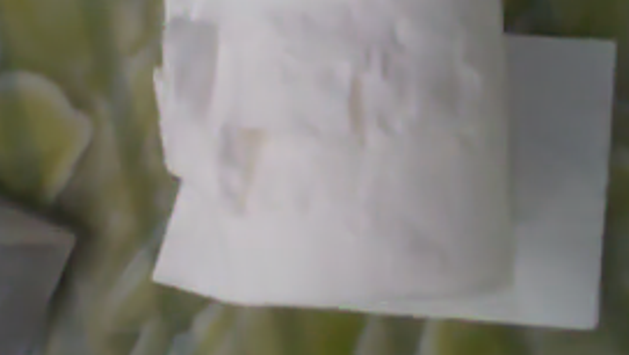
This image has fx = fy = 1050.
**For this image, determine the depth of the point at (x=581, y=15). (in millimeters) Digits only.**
411

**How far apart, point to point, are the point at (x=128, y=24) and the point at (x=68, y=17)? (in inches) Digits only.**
0.9

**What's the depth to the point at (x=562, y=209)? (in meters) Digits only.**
0.406

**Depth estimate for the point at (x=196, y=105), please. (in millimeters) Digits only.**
314

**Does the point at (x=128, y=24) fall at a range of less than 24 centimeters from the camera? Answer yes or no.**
no

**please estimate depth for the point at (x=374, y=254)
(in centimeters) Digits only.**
30.3

